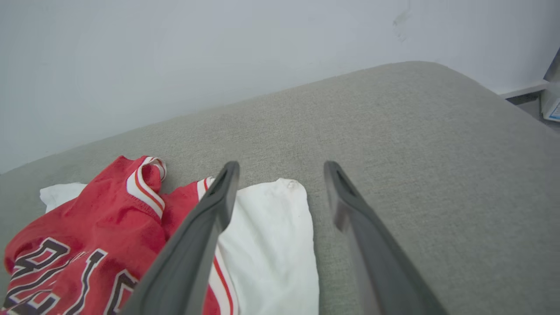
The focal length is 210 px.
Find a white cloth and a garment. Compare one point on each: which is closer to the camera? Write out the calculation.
White cloth: pixel (265, 241), depth ≈ 19.0 cm
Garment: pixel (96, 252), depth ≈ 15.1 cm
Depths: 15.1 < 19.0
Closer to the camera: garment
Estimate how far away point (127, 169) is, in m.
0.282
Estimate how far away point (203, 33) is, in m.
0.487
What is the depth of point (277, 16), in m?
0.477
